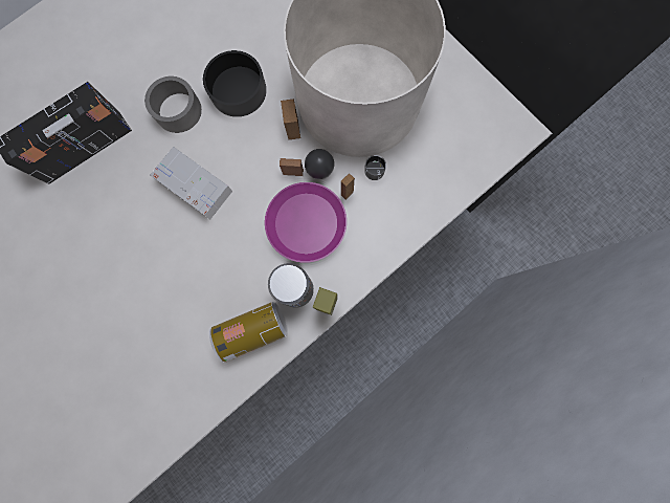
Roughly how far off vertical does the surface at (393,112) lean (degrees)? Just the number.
0
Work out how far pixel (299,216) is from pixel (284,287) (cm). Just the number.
18.8
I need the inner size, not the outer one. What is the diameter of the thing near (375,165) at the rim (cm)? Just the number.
3.7
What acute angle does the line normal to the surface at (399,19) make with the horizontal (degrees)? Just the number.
1
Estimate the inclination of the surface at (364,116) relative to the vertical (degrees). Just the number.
0
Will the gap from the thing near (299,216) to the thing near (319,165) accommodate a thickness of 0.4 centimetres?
Yep.
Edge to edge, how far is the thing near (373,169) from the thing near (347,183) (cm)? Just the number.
4.0
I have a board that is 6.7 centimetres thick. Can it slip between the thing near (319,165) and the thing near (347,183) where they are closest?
Nope.
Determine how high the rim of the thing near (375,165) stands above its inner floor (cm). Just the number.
2.4
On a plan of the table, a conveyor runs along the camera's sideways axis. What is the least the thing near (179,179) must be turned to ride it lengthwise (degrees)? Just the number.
36
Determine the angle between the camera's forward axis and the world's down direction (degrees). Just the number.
10
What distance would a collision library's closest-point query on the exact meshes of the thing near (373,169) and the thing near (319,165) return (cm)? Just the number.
5.8
